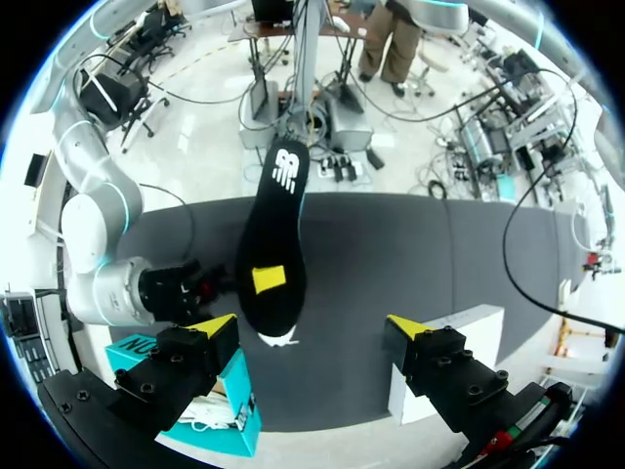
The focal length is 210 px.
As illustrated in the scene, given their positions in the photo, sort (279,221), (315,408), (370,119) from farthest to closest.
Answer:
1. (370,119)
2. (315,408)
3. (279,221)

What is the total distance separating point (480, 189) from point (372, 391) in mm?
1759

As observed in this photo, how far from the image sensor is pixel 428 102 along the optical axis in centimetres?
150.0

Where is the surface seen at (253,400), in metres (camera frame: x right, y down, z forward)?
(-0.164, 0.440, 0.424)

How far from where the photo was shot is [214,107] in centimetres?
135.2

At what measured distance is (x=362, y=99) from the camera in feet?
3.367

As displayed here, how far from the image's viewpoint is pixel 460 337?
60mm

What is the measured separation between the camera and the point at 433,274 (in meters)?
0.513

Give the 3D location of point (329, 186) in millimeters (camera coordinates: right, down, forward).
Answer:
(96, -315, 1184)

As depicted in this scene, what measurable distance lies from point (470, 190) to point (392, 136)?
84.4cm

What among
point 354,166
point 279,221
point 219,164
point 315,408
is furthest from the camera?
point 219,164

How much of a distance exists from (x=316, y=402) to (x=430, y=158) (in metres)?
1.743

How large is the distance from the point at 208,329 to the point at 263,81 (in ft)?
3.967

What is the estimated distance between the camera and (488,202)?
56.3 centimetres

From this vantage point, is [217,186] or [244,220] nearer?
[244,220]

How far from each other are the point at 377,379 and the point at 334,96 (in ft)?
4.606

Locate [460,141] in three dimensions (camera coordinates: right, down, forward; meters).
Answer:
(1.386, -0.929, 1.412)

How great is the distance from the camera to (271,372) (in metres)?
0.454

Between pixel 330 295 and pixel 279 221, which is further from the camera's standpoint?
pixel 330 295

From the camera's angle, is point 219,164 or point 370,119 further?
point 370,119

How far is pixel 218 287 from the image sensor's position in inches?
8.47

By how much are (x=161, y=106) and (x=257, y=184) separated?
1.582 meters

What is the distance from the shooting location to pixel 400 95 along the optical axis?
147.1cm
